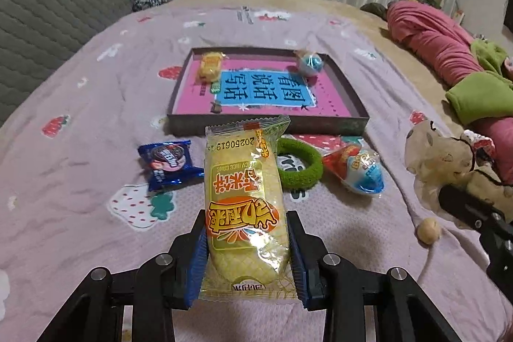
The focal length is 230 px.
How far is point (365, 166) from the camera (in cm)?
22.0
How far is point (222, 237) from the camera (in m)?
0.098
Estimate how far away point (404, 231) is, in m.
0.215
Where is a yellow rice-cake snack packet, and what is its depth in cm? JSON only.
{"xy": [246, 231], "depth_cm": 9.7}
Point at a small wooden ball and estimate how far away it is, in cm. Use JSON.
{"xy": [430, 230], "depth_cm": 20.0}
